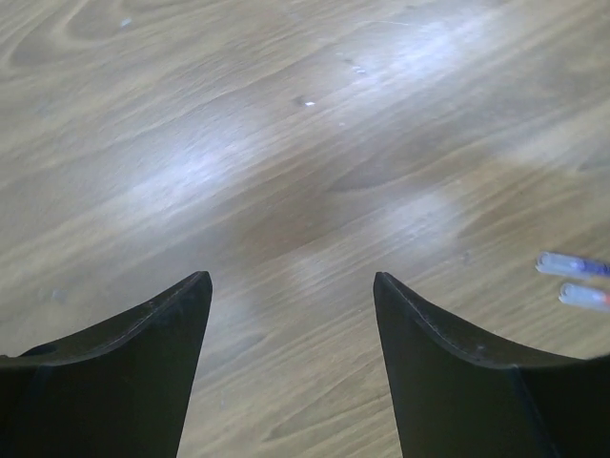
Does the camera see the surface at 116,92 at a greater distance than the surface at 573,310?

No.

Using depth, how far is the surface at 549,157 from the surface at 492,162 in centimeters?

4.3

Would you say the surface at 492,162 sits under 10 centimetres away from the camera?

No.

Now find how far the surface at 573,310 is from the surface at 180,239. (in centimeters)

28.9

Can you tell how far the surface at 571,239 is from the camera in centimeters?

26.8

